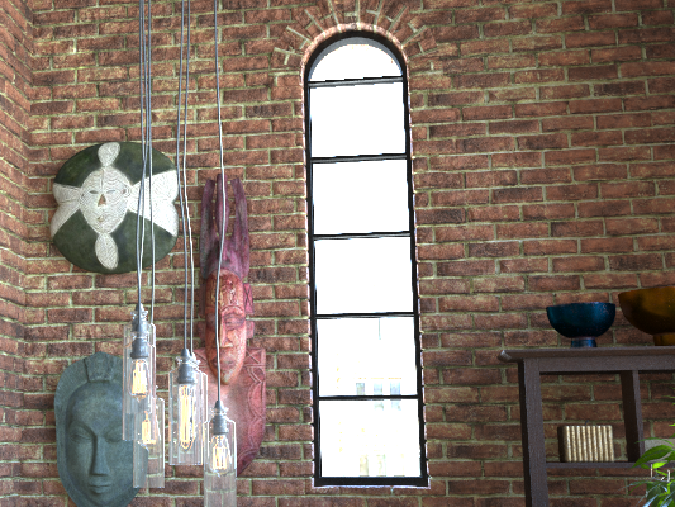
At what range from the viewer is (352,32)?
177 inches

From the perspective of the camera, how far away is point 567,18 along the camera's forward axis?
14.3ft

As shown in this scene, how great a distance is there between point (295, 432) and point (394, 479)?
1.31 feet

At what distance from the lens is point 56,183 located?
4290 millimetres

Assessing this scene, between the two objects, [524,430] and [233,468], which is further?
[524,430]

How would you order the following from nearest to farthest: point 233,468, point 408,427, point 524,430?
point 233,468 < point 524,430 < point 408,427

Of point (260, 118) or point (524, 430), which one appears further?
point (260, 118)

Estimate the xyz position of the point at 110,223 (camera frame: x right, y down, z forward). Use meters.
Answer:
(-0.87, -0.11, 4.21)

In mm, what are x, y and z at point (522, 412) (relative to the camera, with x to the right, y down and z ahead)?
(632, 548, 4027)

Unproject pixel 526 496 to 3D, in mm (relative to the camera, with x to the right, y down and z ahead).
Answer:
(635, 825, 3983)

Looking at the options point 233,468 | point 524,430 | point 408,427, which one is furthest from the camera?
point 408,427

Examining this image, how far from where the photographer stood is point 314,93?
4512 mm

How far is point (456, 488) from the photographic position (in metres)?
4.11

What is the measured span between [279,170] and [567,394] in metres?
1.33

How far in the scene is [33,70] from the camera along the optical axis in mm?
4474

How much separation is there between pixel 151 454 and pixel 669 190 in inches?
91.9

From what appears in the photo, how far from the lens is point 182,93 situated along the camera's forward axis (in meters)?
4.41

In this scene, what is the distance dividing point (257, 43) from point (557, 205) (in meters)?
1.31

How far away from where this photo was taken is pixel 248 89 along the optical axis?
440cm

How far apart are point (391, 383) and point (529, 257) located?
0.69 metres

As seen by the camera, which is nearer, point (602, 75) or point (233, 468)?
point (233, 468)

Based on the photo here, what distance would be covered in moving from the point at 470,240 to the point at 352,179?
0.53 m

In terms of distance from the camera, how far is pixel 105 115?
442 cm
